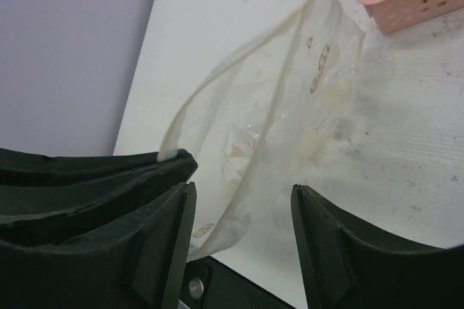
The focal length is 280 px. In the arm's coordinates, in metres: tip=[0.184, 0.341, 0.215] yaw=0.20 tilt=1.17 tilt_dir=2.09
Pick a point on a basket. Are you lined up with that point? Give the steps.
Basket: at (397, 14)
Where the gripper would land if lowered vertically: (355, 199)
Gap right in the picture ~ 0.067 m
Gap up in the picture ~ 0.183 m
Picture right, in the arm's axes = (cos(yaw), sin(yaw)) = (cos(0.20), sin(0.20)) = (0.980, 0.199)
Picture up, in the arm's axes = (-sin(yaw), cos(yaw)) = (-0.199, 0.980)
Move = gap right * picture right + gap up * picture up = 0.067 * (0.980, 0.199) + 0.183 * (-0.199, 0.980) = (0.029, 0.193) m
Target = tip + move = (0.184, 0.341) + (0.029, 0.193) = (0.213, 0.534) m
Distance to move = sqrt(0.029**2 + 0.193**2) = 0.195 m
Lined up (within 0.02 m)? 0.195 >= 0.02, so no
